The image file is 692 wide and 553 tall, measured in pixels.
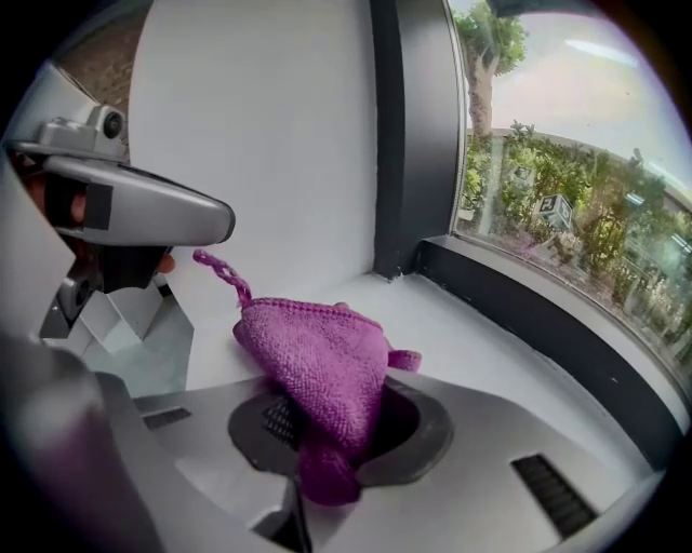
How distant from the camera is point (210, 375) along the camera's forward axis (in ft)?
0.380

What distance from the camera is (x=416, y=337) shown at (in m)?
0.155

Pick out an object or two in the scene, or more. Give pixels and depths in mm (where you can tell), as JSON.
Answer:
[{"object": "cloth", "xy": [319, 362]}, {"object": "sill", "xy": [455, 323], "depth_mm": 162}]

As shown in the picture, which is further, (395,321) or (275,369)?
(395,321)

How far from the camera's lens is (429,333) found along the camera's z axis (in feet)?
0.513

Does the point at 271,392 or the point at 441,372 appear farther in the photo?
the point at 441,372

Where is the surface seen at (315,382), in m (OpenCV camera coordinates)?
(-0.012, 0.042, 0.061)

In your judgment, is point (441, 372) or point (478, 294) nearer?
point (441, 372)

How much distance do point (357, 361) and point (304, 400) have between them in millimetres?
30

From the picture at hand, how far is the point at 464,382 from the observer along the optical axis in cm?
10.8

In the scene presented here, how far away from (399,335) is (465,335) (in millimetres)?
73

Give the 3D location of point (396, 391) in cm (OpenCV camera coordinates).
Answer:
(2.2, 4.7, 6.1)

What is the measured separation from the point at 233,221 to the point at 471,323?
240 mm

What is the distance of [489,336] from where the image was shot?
13.9cm

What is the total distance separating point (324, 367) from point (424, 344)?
121mm

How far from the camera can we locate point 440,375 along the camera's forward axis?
0.118m

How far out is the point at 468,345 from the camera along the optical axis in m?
0.137

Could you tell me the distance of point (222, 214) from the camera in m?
0.076
